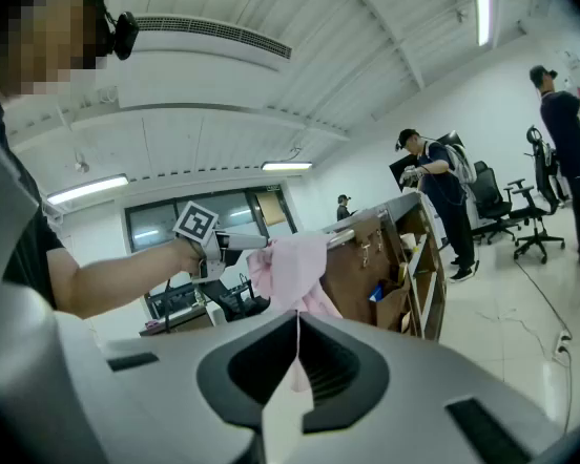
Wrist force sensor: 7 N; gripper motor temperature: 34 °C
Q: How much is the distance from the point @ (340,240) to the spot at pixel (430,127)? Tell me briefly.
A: 136.2 inches
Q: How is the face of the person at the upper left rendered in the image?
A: The visible part of the face is obscured by coarse pixelation.
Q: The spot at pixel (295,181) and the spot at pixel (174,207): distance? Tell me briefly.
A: Best guess: 117.2 inches.
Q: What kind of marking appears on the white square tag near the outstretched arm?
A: The tag bears a black-and-white square fiducial marker pattern.
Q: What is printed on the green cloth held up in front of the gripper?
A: The cloth is pink, not green.
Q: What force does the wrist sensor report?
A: The wrist force sensor reports 7 N.
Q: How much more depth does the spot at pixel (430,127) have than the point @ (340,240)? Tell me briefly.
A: By about 62.5 inches.
